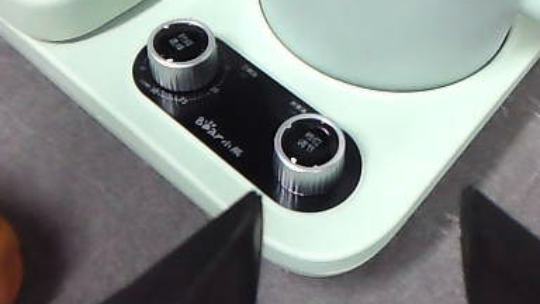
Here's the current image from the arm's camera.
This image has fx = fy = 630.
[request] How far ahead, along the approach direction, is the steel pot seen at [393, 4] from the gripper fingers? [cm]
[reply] 17.3 centimetres
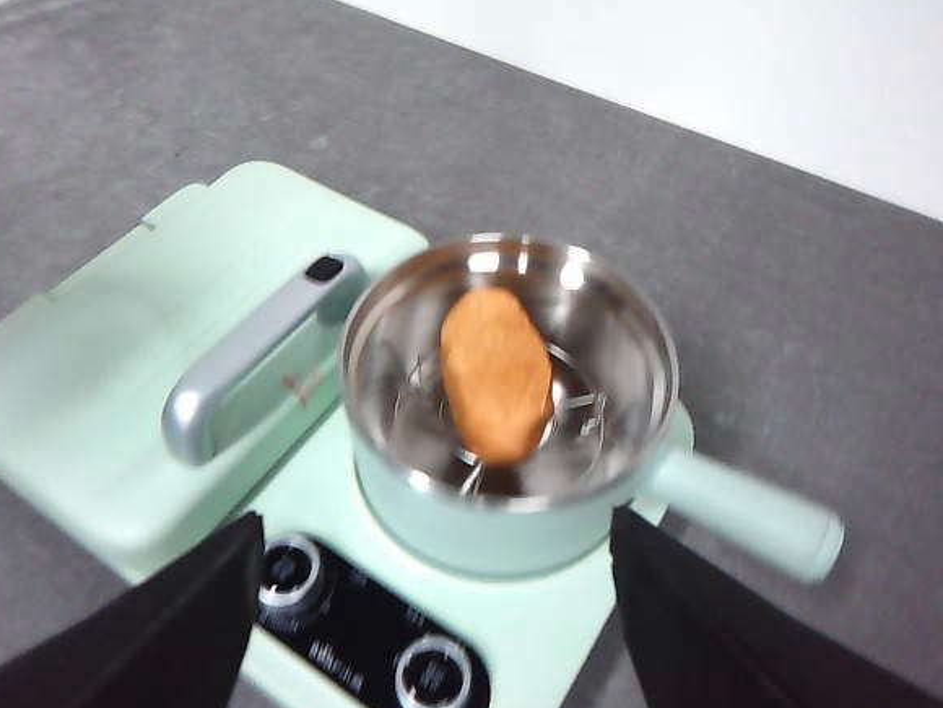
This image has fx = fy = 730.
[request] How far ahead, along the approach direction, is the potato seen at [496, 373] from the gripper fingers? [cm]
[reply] 20.8 centimetres
